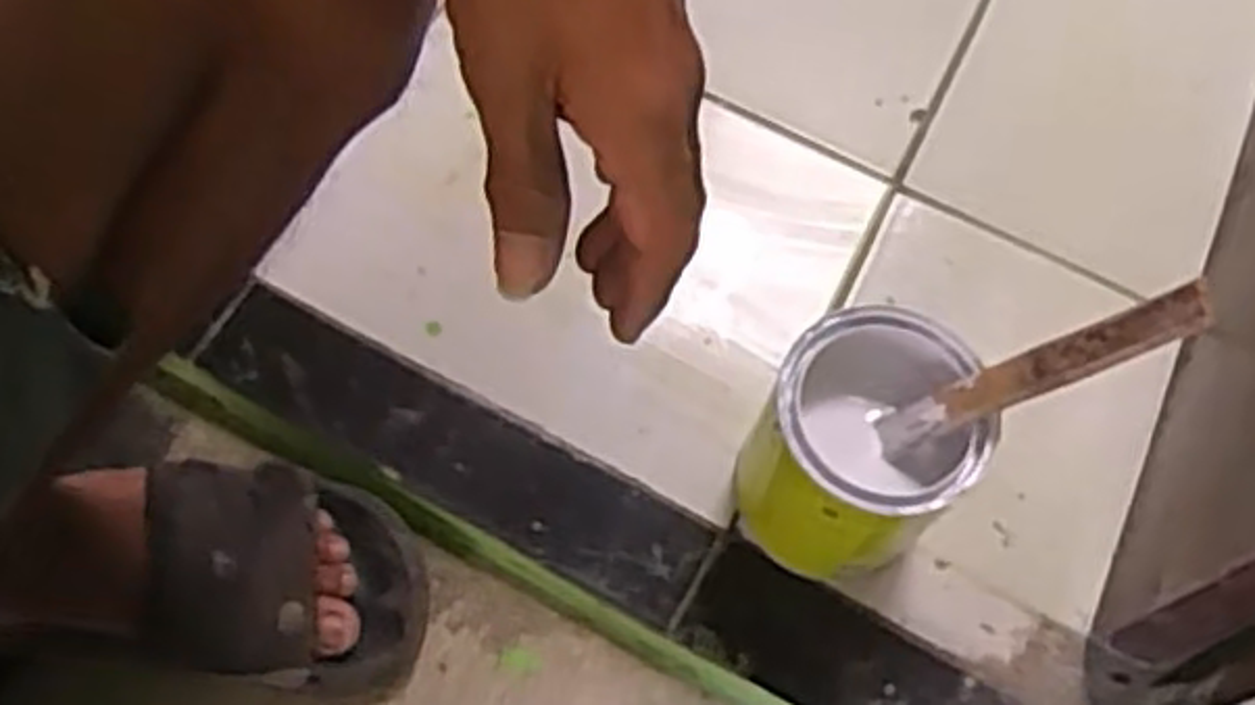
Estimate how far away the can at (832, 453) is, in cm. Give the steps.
Endpoints: (930, 320), (802, 576)
True size ≈ 14.5 cm
Size in the image = √((930 - 802)² + (576 - 320)²) = 286 px
Focal length ≈ 1270 px
Depth = focal length · true size / size in the image = 1270 · 14.5 / 286 = 64.4 cm
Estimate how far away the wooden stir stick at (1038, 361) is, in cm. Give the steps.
Endpoints: (879, 436), (1208, 300)
True size ≈ 16.2 cm
Size in the image = √((1208 - 879)² + (436 - 300)²) = 356 px
Depth = focal length · true size / size in the image = 1270 · 16.2 / 356 = 57.8 cm
